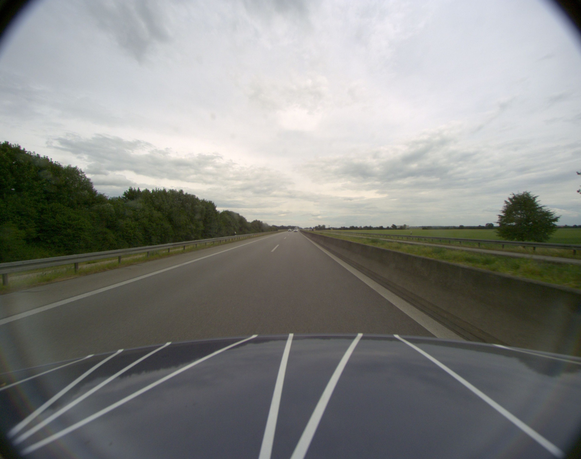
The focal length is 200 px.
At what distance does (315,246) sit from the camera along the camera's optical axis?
17856 millimetres

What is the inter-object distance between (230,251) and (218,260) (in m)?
4.41

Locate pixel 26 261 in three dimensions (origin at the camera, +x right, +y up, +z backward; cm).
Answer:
(-2892, -325, -2221)

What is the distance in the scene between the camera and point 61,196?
3100 cm

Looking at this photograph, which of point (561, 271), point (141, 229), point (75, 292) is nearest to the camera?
point (75, 292)

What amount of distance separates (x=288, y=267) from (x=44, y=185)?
42.9 m

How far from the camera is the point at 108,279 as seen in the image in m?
7.41

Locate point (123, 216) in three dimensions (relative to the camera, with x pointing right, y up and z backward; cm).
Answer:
(-3312, 295, -4014)

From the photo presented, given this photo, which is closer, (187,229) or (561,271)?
(561,271)

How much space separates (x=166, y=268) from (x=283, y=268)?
17.6 ft

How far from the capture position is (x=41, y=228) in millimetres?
26180

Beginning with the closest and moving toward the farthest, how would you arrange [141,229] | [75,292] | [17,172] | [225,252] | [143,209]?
1. [75,292]
2. [225,252]
3. [17,172]
4. [141,229]
5. [143,209]

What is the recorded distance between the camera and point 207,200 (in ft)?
242

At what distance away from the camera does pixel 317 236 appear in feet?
76.5

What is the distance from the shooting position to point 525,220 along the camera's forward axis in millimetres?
23965

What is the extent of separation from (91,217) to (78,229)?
5.44 metres

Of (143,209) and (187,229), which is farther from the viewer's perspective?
(187,229)

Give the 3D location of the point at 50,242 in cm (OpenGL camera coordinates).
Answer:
(-3081, -135, -2612)

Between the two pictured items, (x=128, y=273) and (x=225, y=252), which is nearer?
(x=128, y=273)

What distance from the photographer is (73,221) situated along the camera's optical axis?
2888cm

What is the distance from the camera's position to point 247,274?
25.1 feet

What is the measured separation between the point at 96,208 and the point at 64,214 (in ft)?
24.5

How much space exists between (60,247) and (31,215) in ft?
16.3
